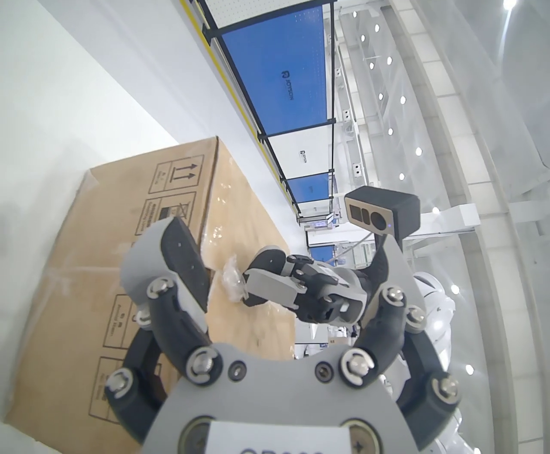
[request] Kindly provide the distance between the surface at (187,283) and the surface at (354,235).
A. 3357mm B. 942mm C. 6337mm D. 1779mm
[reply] C
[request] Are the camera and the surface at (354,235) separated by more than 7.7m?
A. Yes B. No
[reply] B
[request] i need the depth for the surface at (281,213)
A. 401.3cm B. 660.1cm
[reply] A
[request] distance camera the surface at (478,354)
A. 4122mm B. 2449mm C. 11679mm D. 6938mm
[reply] A
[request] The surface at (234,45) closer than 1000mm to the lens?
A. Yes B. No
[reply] B
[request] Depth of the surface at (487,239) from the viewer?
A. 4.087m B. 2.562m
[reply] A
